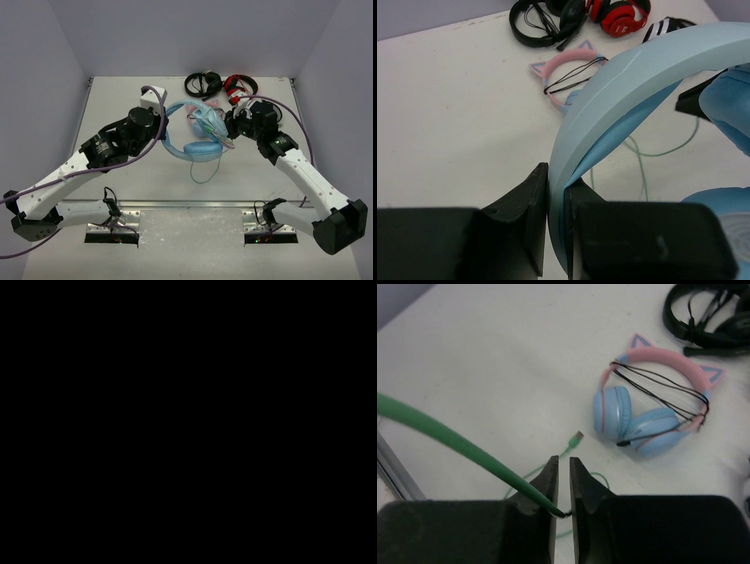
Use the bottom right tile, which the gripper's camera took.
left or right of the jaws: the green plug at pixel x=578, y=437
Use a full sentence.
The green plug at pixel x=578, y=437 is positioned to the gripper's right.
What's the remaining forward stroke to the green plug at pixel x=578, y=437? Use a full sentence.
The forward distance from the fingertips along the gripper's pointing direction to the green plug at pixel x=578, y=437 is 6.8 in.
